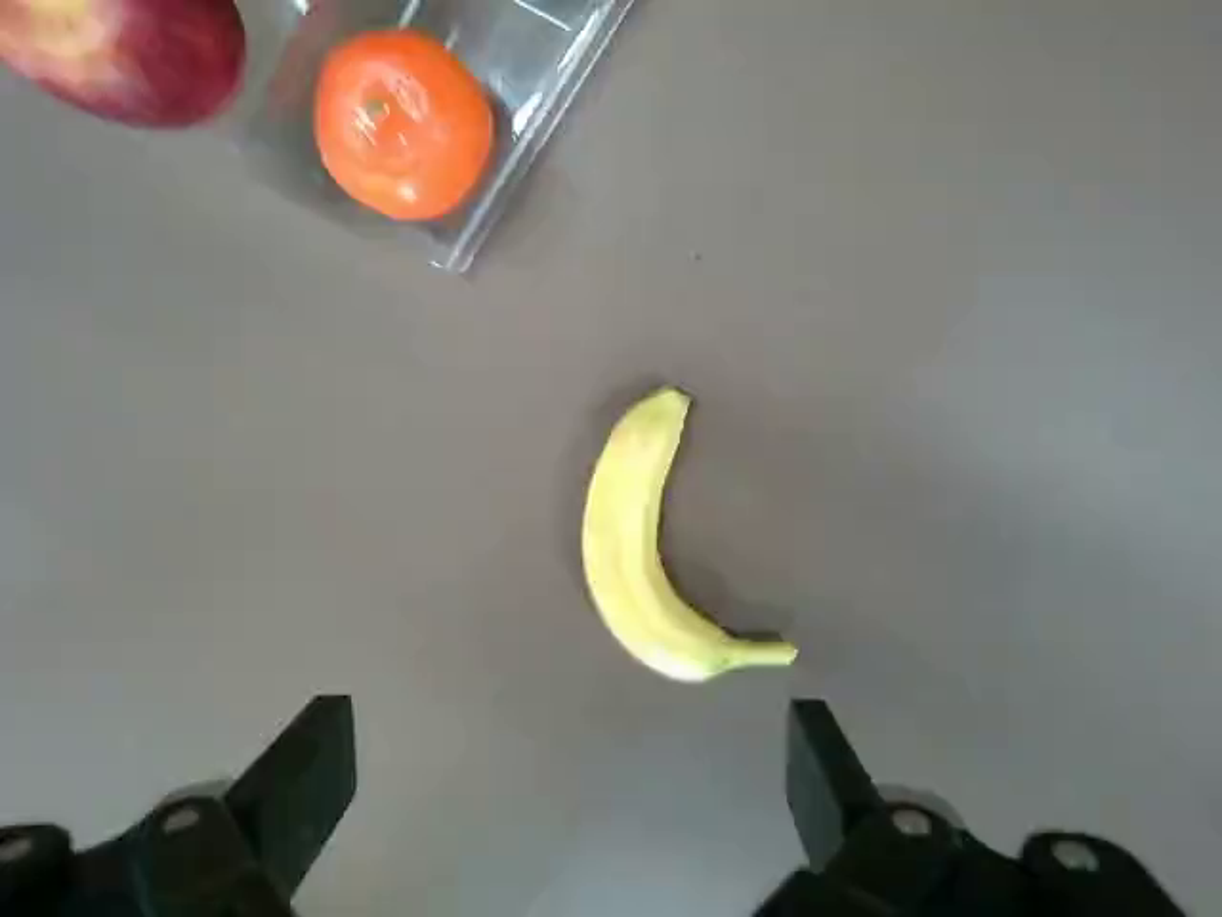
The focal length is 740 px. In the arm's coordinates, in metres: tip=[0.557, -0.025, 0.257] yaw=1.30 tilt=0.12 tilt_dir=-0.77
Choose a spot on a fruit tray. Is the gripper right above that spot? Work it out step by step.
Fruit tray: pixel (527, 48)
Spot straight below the gripper: (632, 460)
Gap right in the picture ≈ -0.051 m
Gap up in the picture ≈ 0.203 m
Picture right, in the arm's axes = (cos(yaw), sin(yaw)) = (cos(1.30), sin(1.30)) = (0.267, 0.964)
Picture up, in the arm's axes = (-sin(yaw), cos(yaw)) = (-0.964, 0.267)
Move = gap right × picture right + gap up × picture up = -0.051 × (0.267, 0.964) + 0.203 × (-0.964, 0.267) = (-0.209, 0.005) m
Goal = tip + move = (0.557, -0.025) + (-0.209, 0.005) = (0.348, -0.020) m
Distance to move = √((-0.209)² + 0.005²) = 0.209 m
Lined up (within 0.02 m)? 0.209 ≥ 0.02, so no
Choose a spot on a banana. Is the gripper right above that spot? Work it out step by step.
Banana: pixel (659, 629)
Spot straight below the gripper: (632, 460)
Gap right in the picture ≈ 0.016 m
Gap up in the picture ≈ -0.097 m
Picture right, in the arm's axes = (cos(yaw), sin(yaw)) = (cos(1.30), sin(1.30)) = (0.267, 0.964)
Picture up, in the arm's axes = (-sin(yaw), cos(yaw)) = (-0.964, 0.267)
Move = gap right × picture right + gap up × picture up = 0.016 × (0.267, 0.964) + (-0.097) × (-0.964, 0.267) = (0.098, -0.010) m
Goal = tip + move = (0.557, -0.025) + (0.098, -0.010) = (0.655, -0.035) m
Distance to move = √(0.098² + (-0.010)²) = 0.099 m
Lined up (within 0.02 m)? 0.099 ≥ 0.02, so no
